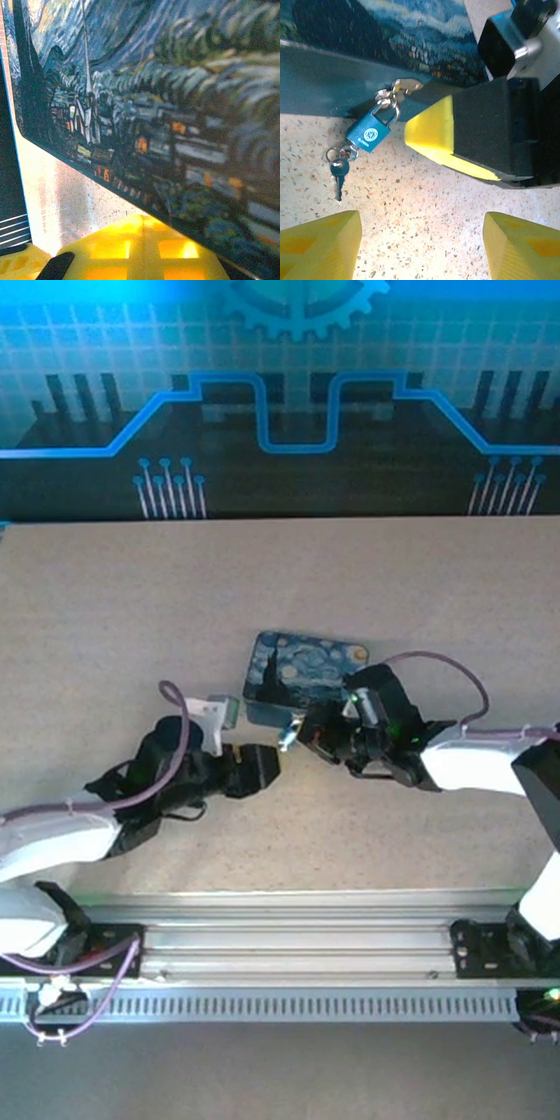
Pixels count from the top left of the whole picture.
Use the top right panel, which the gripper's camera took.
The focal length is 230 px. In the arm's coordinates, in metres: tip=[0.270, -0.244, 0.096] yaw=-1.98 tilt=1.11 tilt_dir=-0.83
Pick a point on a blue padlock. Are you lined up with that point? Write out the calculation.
Blue padlock: at (367, 133)
Going straight down, the gripper lands at: (343, 235)
Error right in the image ≈ -0.004 m
Error up in the image ≈ 0.065 m
Image right, in the arm's axes = (cos(yaw), sin(yaw)) = (cos(-1.98), sin(-1.98)) = (-0.398, -0.917)
Image up, in the arm's axes = (-sin(yaw), cos(yaw)) = (0.917, -0.398)
Move = error right * image right + error up * image up = -0.004 * (-0.398, -0.917) + 0.065 * (0.917, -0.398) = (0.061, -0.022) m
Target = tip + move = (0.270, -0.244) + (0.061, -0.022) = (0.331, -0.266) m
Length of the move = sqrt(0.061^2 + (-0.022)^2) = 0.065 m
Lined up (within 0.02 m)? 0.065 >= 0.02, so no
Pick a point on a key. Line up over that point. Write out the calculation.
Key: at (338, 171)
Going straight down, the gripper lands at: (343, 235)
Error right in the image ≈ -0.013 m
Error up in the image ≈ 0.041 m
Image right, in the arm's axes = (cos(yaw), sin(yaw)) = (cos(-1.98), sin(-1.98)) = (-0.398, -0.917)
Image up, in the arm's axes = (-sin(yaw), cos(yaw)) = (0.917, -0.398)
Move = error right * image right + error up * image up = -0.013 * (-0.398, -0.917) + 0.041 * (0.917, -0.398) = (0.043, -0.004) m
Target = tip + move = (0.270, -0.244) + (0.043, -0.004) = (0.313, -0.248) m
Length of the move = sqrt(0.043^2 + (-0.004)^2) = 0.043 m
Lined up before moving (within 0.02 m)? 0.043 >= 0.02, so no
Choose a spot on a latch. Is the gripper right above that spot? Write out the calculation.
Latch: at (406, 87)
Going straight down, the gripper lands at: (343, 235)
Error right in the image ≈ 0.003 m
Error up in the image ≈ 0.087 m
Image right, in the arm's axes = (cos(yaw), sin(yaw)) = (cos(-1.98), sin(-1.98)) = (-0.398, -0.917)
Image up, in the arm's axes = (-sin(yaw), cos(yaw)) = (0.917, -0.398)
Move = error right * image right + error up * image up = 0.003 * (-0.398, -0.917) + 0.087 * (0.917, -0.398) = (0.079, -0.037) m
Target = tip + move = (0.270, -0.244) + (0.079, -0.037) = (0.349, -0.281) m
Length of the move = sqrt(0.079^2 + (-0.037)^2) = 0.087 m
Lined up (within 0.02 m)? 0.087 >= 0.02, so no
